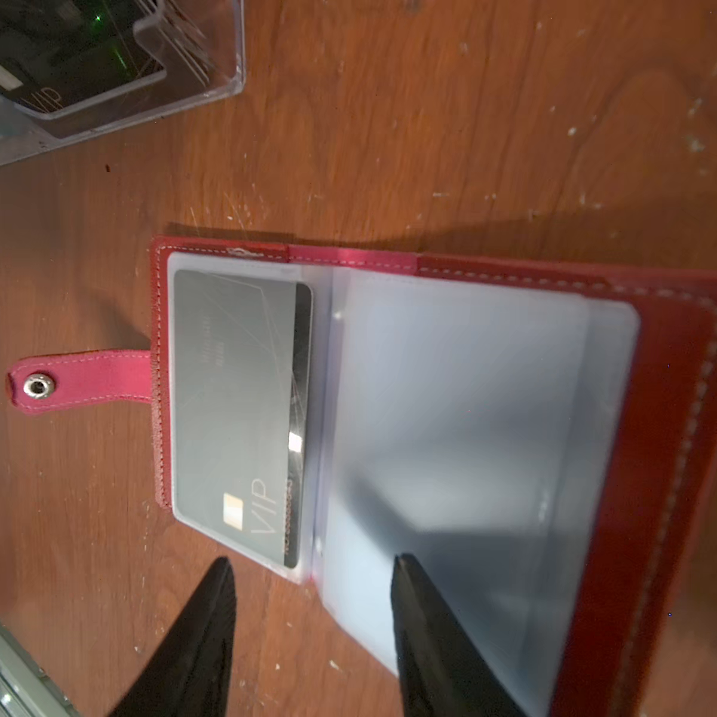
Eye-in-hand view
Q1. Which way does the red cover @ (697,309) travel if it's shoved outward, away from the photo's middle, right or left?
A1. right

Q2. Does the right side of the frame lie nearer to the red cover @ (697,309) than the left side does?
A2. yes

